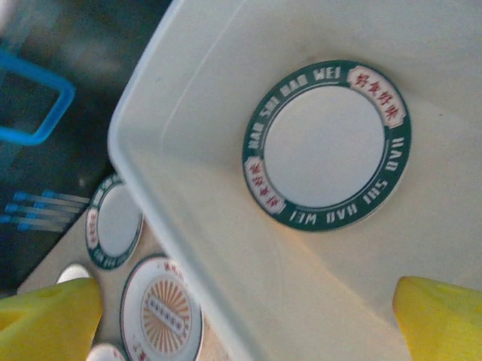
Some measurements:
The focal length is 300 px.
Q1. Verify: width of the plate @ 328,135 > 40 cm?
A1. no

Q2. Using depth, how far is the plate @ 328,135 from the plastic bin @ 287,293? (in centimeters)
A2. roughly 18 cm

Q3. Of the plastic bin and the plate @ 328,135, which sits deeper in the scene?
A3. the plate

